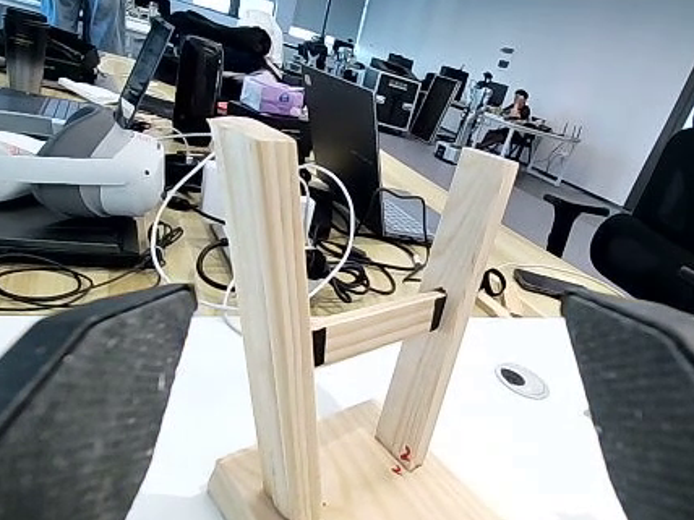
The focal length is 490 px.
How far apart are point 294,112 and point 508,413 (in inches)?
39.66

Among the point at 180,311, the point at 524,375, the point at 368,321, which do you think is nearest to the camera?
the point at 180,311

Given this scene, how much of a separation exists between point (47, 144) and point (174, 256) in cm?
16.1

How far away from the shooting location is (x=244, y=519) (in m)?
0.270

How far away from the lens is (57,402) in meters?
0.061

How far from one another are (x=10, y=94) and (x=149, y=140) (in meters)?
0.667

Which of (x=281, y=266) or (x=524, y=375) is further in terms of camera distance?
(x=524, y=375)

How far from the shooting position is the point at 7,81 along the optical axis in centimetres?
116.7

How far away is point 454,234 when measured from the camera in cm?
28.7

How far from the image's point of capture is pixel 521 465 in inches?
15.70

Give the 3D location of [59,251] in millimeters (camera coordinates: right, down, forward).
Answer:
(-281, -7, 506)

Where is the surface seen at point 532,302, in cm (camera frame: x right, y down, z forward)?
(29.6, 6.6, 76.0)

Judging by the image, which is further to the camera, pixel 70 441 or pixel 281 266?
pixel 281 266

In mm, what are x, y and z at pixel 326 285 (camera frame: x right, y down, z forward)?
(-25, 32, 616)

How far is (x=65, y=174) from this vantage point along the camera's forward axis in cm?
51.1

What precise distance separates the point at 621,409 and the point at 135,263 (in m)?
0.538

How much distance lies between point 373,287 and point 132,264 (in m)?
0.292

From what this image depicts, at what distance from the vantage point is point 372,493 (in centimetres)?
29.3

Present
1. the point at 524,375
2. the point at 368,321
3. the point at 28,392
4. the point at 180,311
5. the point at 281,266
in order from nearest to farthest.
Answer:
the point at 28,392, the point at 180,311, the point at 281,266, the point at 368,321, the point at 524,375

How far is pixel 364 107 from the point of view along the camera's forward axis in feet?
2.581

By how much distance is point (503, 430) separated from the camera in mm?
436

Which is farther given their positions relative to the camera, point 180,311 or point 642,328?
point 180,311
